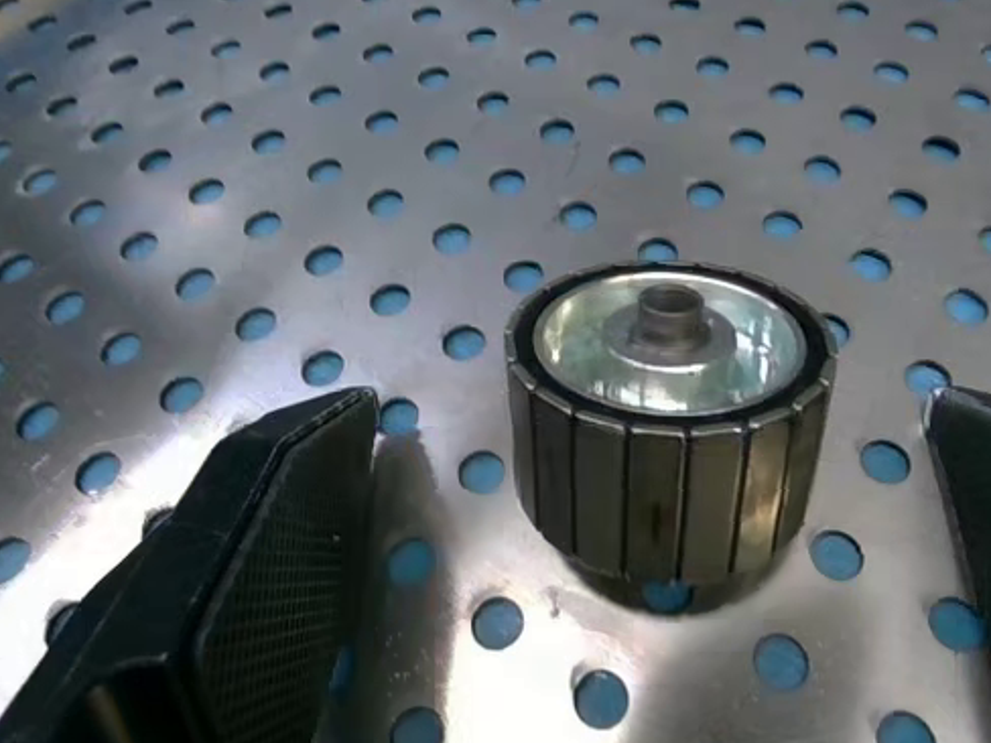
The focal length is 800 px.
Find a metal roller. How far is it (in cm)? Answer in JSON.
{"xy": [671, 382], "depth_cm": 8.7}
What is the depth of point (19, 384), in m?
0.119
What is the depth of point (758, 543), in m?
0.086
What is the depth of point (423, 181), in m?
0.141
